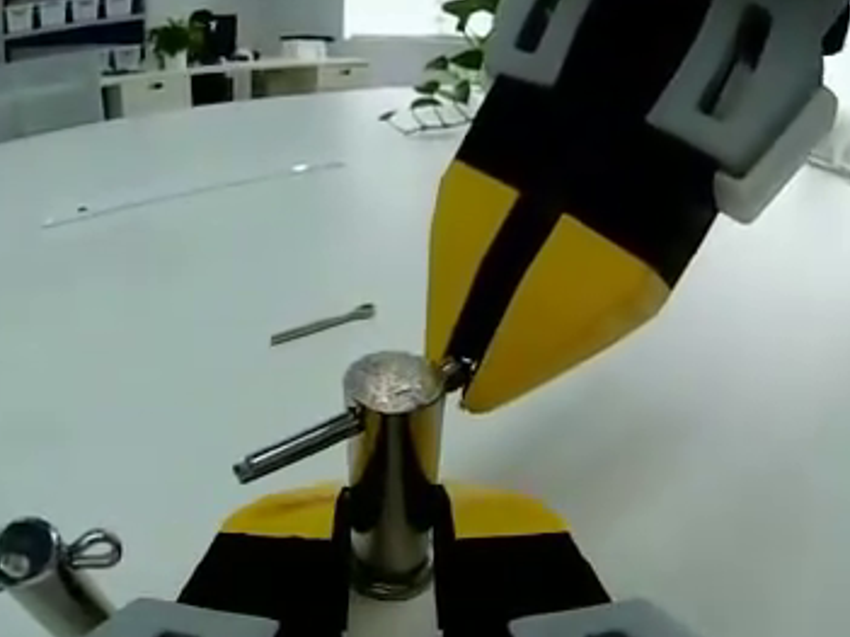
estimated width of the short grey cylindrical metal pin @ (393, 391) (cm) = 1.8
